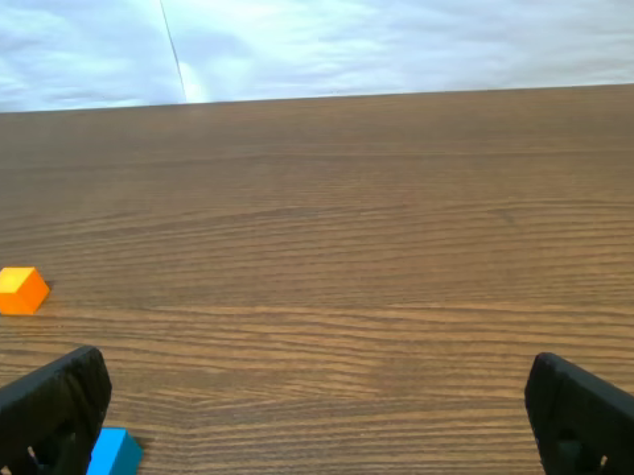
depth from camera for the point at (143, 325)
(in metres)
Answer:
0.316
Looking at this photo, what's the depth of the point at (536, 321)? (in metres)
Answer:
0.293
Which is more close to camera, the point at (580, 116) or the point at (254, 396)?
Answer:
point at (254, 396)
